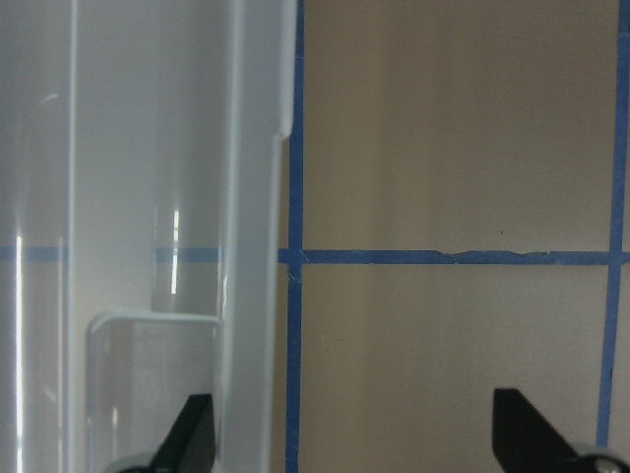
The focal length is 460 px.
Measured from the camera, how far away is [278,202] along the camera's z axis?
32.3 centimetres

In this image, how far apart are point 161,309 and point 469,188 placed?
9.25 inches

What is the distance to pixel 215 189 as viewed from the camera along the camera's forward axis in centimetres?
31.9

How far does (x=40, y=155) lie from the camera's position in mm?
310

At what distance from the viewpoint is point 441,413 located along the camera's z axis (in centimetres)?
34.5

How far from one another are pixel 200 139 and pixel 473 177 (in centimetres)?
19.5

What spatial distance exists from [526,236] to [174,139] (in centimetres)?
26.0

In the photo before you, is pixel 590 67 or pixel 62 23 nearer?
pixel 62 23

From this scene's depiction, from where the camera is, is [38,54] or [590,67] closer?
[38,54]

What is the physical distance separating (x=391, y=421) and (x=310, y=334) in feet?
0.298

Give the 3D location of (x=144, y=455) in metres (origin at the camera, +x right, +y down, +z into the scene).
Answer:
(-0.122, 0.155, 0.322)

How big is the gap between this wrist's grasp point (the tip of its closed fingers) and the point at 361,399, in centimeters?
19.2

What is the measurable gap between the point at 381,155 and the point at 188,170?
13.5cm

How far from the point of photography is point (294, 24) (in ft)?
1.021

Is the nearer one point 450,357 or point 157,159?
point 157,159

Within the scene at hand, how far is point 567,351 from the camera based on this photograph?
34.7 cm

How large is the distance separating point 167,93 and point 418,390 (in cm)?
27.8

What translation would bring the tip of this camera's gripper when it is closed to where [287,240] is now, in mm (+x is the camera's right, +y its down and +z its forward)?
(-32, -55, 165)

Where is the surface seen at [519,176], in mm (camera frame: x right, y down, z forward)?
(146, -43, 331)

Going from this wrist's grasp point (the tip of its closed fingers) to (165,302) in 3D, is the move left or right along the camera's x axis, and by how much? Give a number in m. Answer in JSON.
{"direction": "left", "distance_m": 0.118}

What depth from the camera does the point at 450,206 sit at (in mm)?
330

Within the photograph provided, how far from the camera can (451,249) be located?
1.093 ft

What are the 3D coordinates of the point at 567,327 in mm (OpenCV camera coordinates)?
(189, 69, 345)

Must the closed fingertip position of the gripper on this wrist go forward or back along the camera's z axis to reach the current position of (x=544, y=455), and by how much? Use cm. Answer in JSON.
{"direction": "back", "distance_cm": 4.8}

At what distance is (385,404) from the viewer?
0.342 metres
